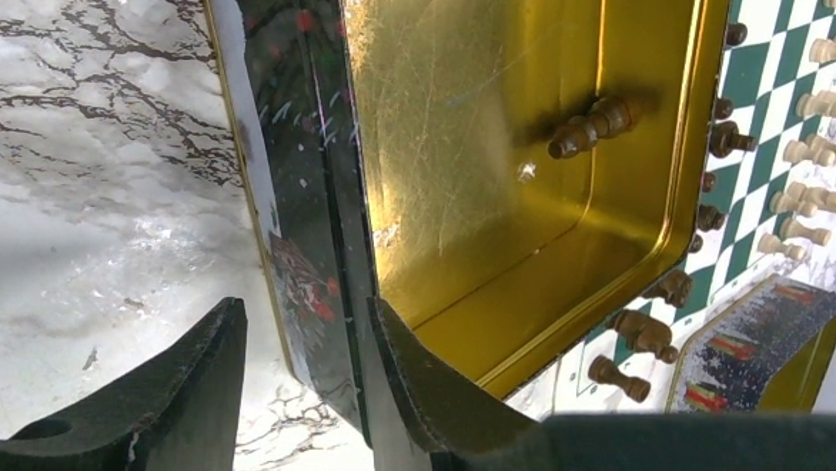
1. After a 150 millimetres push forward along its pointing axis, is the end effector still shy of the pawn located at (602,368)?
No.
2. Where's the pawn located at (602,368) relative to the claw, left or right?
To reach the pawn located at (602,368), the hand has to go right.
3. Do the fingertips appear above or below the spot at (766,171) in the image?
The fingertips appear below the spot at (766,171) in the image.
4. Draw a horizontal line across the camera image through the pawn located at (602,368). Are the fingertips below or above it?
The fingertips appear above the pawn located at (602,368) in the camera image.
